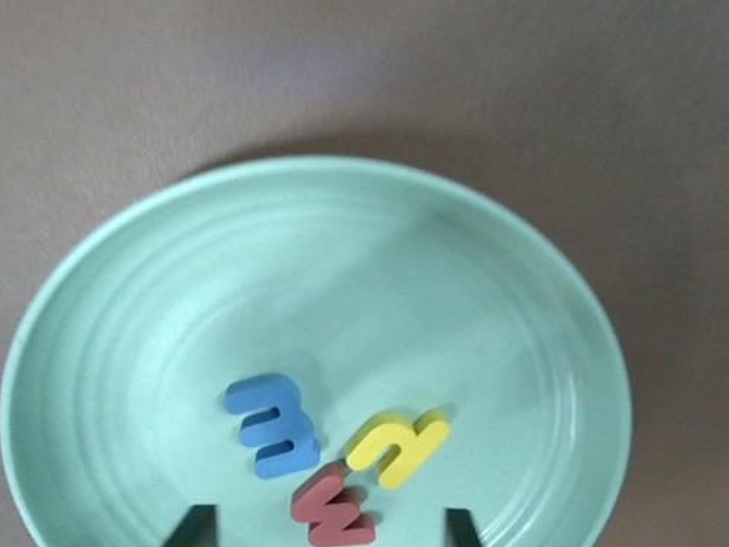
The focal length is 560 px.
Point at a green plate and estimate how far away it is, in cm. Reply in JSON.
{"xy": [372, 281], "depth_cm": 17.7}
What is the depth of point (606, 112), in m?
0.165
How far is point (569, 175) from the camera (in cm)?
17.2
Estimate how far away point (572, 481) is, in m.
0.197
